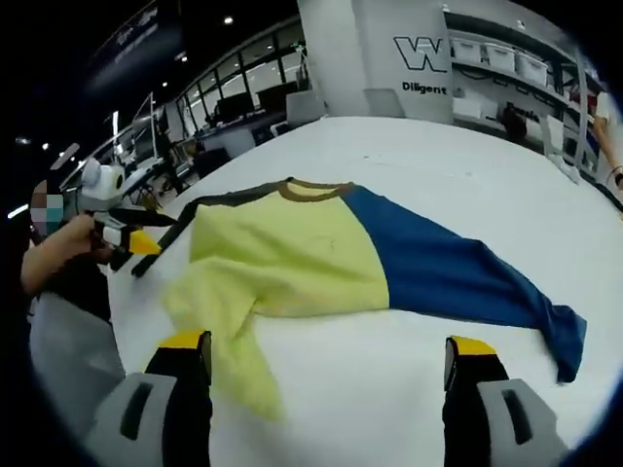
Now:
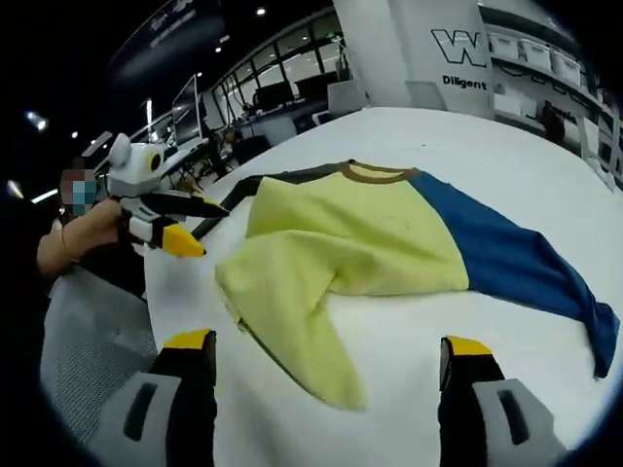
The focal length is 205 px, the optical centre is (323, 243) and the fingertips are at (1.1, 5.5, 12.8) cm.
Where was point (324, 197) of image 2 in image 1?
[254, 222]
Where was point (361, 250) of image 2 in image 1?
[281, 274]
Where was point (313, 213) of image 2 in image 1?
[240, 239]
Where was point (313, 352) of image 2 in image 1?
[237, 372]
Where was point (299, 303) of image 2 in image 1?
[224, 326]
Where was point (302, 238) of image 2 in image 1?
[224, 268]
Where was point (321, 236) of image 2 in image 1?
[241, 265]
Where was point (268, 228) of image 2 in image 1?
[205, 253]
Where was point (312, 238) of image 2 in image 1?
[233, 268]
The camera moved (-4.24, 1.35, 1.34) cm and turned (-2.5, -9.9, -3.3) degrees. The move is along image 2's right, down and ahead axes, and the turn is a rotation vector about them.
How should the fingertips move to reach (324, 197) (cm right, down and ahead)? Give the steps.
Match in image 1: (254, 222)
Lens distortion: too large to triangulate
Depth: about 22.8 cm
Right of the camera = (x - centre x) * depth / focal length = (324 - 323) * 22.8 / 205 = 0.1 cm
Down from the camera = (y - centre y) * depth / focal length = (197 - 243) * 22.8 / 205 = -5.1 cm
From the fingertips = (right, down, depth) - fingertips = (0.1, -5.1, 22.8) - (1.1, 5.5, 12.8) = (-1.0, -10.6, 10.0) cm
Between the fingers? no
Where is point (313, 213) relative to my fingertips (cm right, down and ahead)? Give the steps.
Match in image 1: (240, 239)
Lens distortion: too large to triangulate
Depth: about 22.3 cm
Right of the camera = (x - centre x) * depth / focal length = (313 - 323) * 22.3 / 205 = -1.1 cm
Down from the camera = (y - centre y) * depth / focal length = (213 - 243) * 22.3 / 205 = -3.3 cm
From the fingertips = (right, down, depth) - fingertips = (-1.1, -3.3, 22.3) - (1.1, 5.5, 12.8) = (-2.2, -8.8, 9.5) cm
Between the fingers? no
